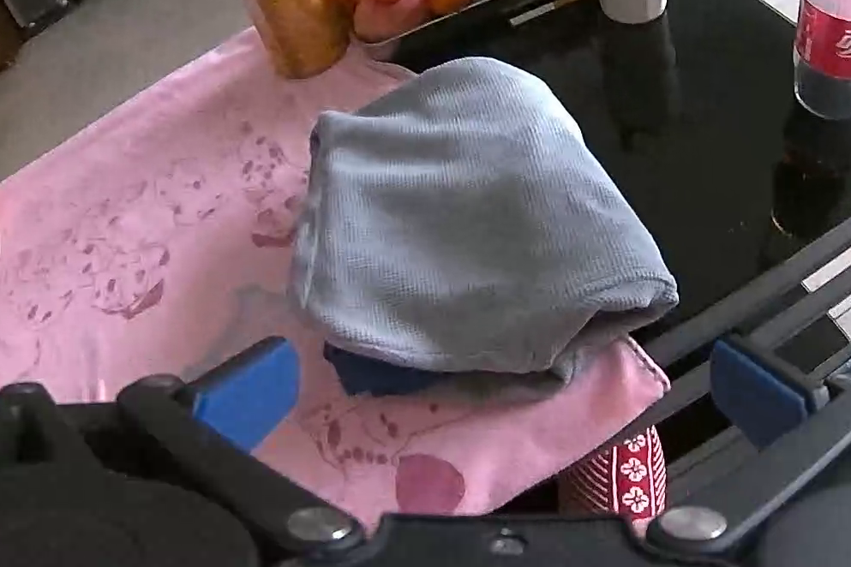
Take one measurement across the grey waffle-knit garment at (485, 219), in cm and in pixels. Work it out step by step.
Real span: about 20.0 cm
Endpoints: (325, 327), (589, 151)
Span in pixels = sqrt((589 - 325)^2 + (327 - 151)^2) = 317 px
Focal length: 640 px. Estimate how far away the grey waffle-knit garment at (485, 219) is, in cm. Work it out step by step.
Depth = focal length * real span / span in pixels = 640 * 20.0 / 317 = 40.4 cm
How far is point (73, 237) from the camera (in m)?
0.562
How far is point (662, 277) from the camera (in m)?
0.363
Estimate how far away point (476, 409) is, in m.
0.375
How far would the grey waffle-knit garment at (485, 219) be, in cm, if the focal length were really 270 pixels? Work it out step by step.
Depth = focal length * real span / span in pixels = 270 * 20.0 / 317 = 17.0 cm
